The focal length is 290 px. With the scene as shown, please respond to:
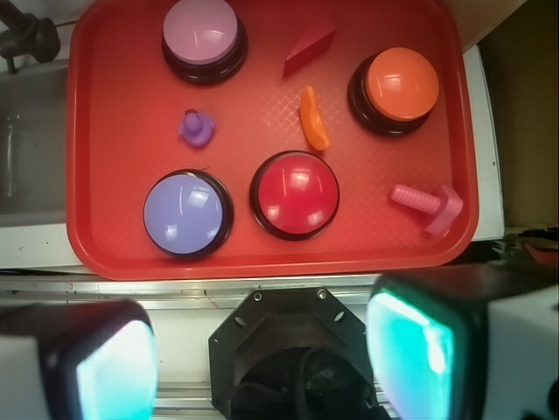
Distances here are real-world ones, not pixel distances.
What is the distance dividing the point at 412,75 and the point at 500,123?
5.55 inches

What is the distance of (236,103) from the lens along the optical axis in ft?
0.960

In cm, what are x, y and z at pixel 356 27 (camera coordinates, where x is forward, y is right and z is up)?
(29.8, 9.7, 20.1)

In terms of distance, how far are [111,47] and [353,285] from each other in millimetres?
356

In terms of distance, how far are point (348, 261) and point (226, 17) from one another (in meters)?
0.263

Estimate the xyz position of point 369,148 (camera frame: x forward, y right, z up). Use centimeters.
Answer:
(29.3, 10.6, 6.7)

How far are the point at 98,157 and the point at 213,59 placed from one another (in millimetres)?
153

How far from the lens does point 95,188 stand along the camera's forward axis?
11.41 inches

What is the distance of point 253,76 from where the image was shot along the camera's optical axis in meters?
0.294

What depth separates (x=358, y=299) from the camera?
0.935 ft

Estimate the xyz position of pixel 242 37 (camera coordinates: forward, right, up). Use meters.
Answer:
(0.279, -0.023, 0.176)

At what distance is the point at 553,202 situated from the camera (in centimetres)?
25.9

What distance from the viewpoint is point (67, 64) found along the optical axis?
0.978 ft

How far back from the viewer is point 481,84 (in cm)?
31.2

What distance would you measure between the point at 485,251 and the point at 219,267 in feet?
0.968

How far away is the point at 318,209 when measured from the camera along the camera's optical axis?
0.260 meters

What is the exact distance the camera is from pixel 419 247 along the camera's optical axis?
289 mm

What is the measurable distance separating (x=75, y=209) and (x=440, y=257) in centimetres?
36.4
